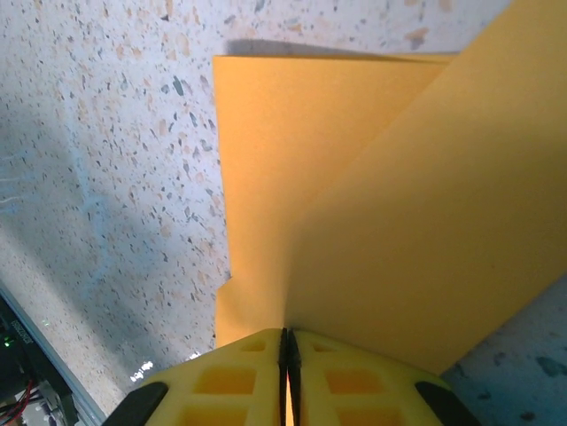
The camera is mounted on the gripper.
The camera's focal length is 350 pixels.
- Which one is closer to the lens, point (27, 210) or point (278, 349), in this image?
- Point (278, 349)
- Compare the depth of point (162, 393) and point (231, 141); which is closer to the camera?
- Point (162, 393)
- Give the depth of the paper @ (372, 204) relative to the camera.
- 63 mm
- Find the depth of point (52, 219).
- 194 mm
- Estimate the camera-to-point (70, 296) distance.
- 220 mm
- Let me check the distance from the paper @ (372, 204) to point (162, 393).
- 50 mm
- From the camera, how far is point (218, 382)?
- 70 mm
